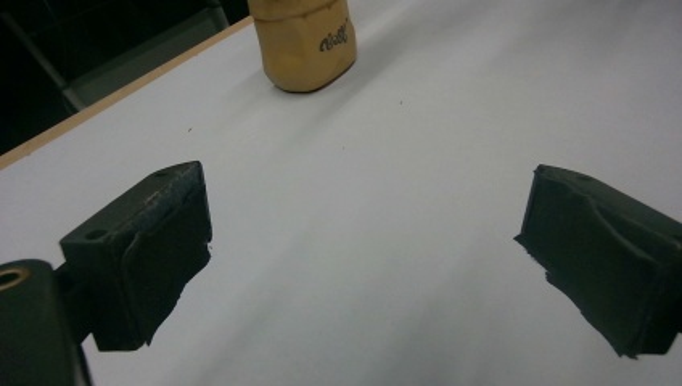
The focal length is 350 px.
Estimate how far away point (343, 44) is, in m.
0.286
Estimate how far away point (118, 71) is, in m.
1.480
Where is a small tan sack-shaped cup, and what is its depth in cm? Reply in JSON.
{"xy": [304, 28], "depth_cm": 25.8}
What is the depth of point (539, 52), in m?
0.261
